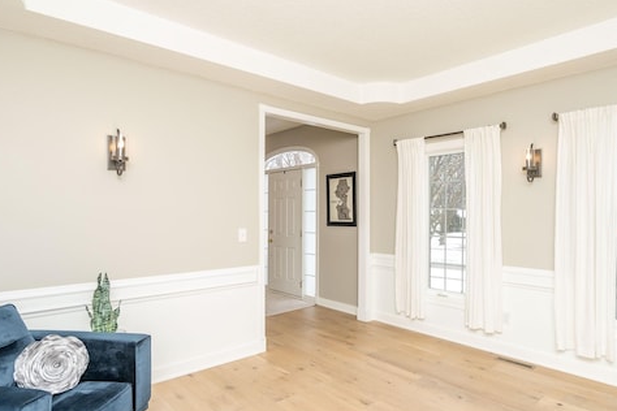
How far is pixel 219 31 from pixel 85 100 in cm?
114

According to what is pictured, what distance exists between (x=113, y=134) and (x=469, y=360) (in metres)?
3.69

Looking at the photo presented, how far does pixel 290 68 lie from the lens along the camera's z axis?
385 cm

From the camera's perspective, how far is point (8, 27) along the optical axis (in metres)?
2.80

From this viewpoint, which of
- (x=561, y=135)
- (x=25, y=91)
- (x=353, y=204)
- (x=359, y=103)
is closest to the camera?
(x=25, y=91)

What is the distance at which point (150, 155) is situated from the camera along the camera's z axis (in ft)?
11.2

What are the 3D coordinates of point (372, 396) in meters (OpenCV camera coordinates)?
(0.50, 1.46, 3.06)

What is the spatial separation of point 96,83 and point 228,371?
259 centimetres

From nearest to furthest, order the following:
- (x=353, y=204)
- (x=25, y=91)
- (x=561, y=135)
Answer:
1. (x=25, y=91)
2. (x=561, y=135)
3. (x=353, y=204)

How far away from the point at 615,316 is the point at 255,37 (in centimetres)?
374

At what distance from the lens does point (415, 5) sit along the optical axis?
2753 millimetres

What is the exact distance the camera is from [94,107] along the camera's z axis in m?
3.16

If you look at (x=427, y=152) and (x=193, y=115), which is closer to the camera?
(x=193, y=115)

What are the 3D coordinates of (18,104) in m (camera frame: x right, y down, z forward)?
(-1.95, -0.68, 2.85)

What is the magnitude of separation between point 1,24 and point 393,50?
286cm

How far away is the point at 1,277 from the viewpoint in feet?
9.15

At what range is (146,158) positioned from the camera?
3.40 meters

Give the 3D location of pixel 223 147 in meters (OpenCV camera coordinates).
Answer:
(-0.79, -0.55, 3.85)

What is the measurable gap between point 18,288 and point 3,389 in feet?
3.94

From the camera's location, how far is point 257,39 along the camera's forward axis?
3378 millimetres

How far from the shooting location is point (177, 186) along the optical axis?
3565mm

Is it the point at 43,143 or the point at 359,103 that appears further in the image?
the point at 359,103
